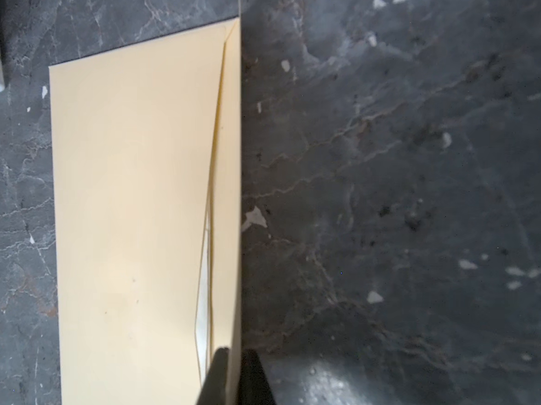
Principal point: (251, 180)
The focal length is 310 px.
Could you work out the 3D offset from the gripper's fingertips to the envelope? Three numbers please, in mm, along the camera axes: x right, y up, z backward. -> (-37, 84, -38)
